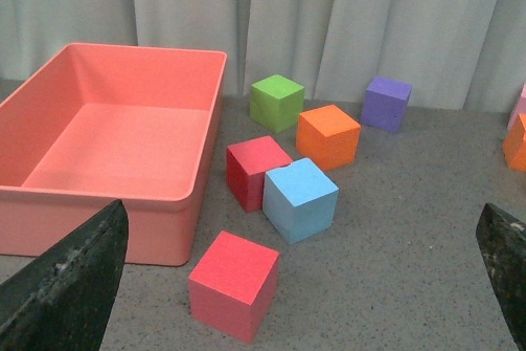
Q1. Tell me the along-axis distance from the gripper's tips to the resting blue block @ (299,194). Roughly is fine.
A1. Around 266 mm

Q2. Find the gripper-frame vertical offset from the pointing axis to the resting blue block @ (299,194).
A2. Down by 196 mm

